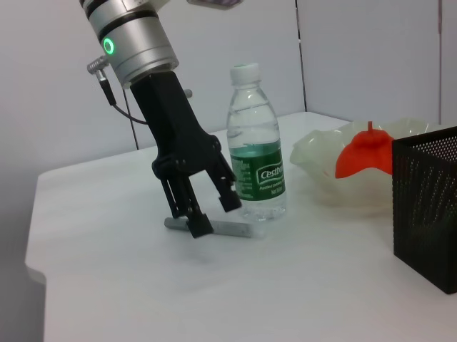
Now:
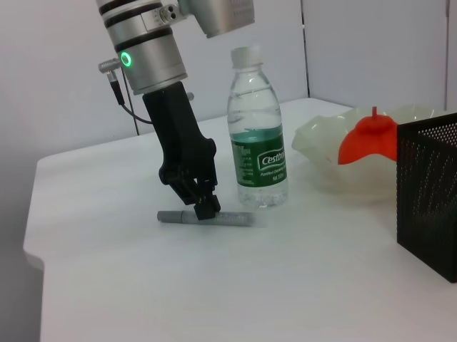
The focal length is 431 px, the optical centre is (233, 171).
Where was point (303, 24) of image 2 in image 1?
[299, 39]
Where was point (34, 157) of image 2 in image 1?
[34, 172]
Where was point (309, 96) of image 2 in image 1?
[306, 110]
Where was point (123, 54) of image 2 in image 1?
moved
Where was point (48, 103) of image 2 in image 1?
[48, 118]
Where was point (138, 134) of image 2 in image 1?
[138, 148]
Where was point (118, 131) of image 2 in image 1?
[117, 145]
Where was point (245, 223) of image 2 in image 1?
[244, 234]
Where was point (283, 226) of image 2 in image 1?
[282, 239]
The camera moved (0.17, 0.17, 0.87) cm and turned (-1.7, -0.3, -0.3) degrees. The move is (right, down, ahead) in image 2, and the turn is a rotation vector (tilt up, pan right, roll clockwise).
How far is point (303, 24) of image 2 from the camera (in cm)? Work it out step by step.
Match in image 1: (299, 39)
Lens distortion: small
Without the rotation = (299, 39) rotated by (1.7, 0.3, 0.3) degrees = (303, 25)
Parallax in y = 25 - 24 = 1 px, too small to triangulate
Depth by eye ≈ 94.5 cm
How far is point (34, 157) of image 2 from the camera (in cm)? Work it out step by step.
Match in image 1: (34, 172)
Lens distortion: small
Without the rotation = (34, 172) rotated by (1.7, 0.3, 0.3) degrees = (37, 158)
Parallax in x = 37 - 34 = 3 px, too small to triangulate
Depth by eye ≈ 84.9 cm
